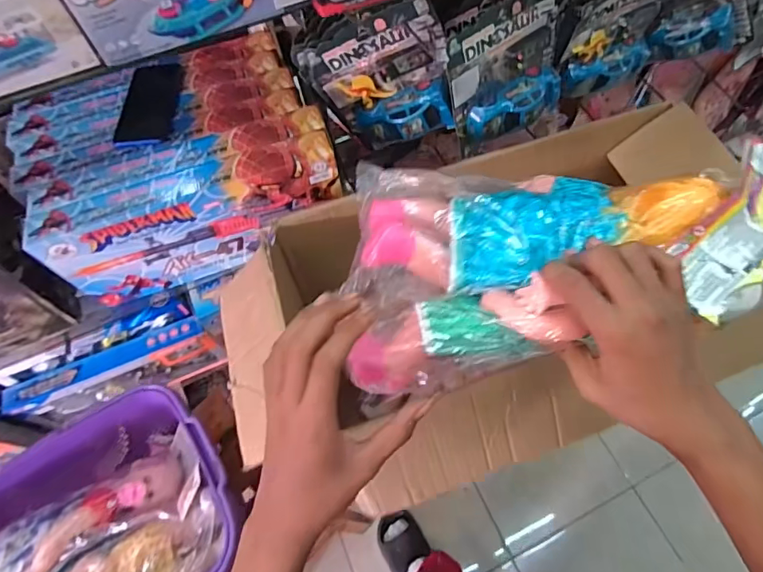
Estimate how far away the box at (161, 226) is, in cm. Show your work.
Edges: (23, 250), (337, 181)
True size across the line of sight: about 47.3 cm
Apparent size = sqrt((337 - 23)^2 + (250 - 181)^2) = 321 px
Focal length: about 490 px
Depth = focal length * true size / apparent size = 490 * 47.3 / 321 = 72.2 cm
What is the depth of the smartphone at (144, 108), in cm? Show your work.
Edges: (158, 64), (140, 144)
True size across the line of sight: about 12.1 cm
Apparent size = sqrt((158 - 140)^2 + (144 - 64)^2) = 82 px
Depth = focal length * true size / apparent size = 490 * 12.1 / 82 = 72.3 cm
